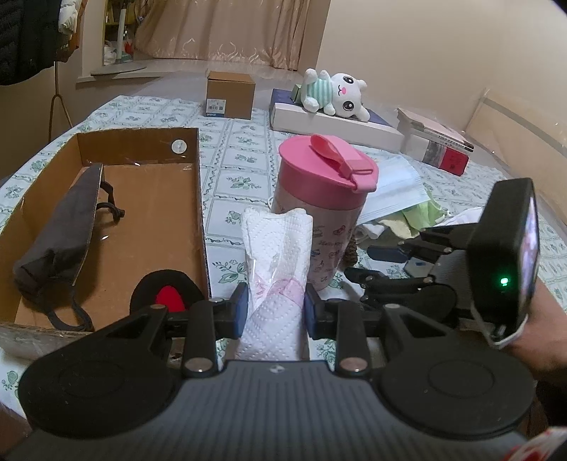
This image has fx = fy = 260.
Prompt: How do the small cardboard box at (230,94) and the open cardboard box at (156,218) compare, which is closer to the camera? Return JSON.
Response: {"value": "open cardboard box"}

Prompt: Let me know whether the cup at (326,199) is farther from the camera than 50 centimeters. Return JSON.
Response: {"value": false}

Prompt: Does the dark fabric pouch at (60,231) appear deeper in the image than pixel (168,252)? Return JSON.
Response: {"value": false}

